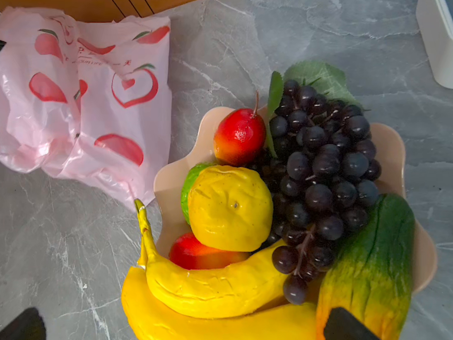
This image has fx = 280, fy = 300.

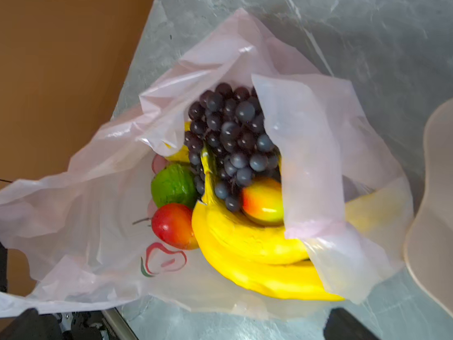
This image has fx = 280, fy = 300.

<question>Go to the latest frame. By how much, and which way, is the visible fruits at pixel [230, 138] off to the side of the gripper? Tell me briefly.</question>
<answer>For the visible fruits at pixel [230, 138]: 4.4 cm right.</answer>
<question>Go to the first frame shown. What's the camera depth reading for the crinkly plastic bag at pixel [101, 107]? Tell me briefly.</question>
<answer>38.1 cm, roughly.</answer>
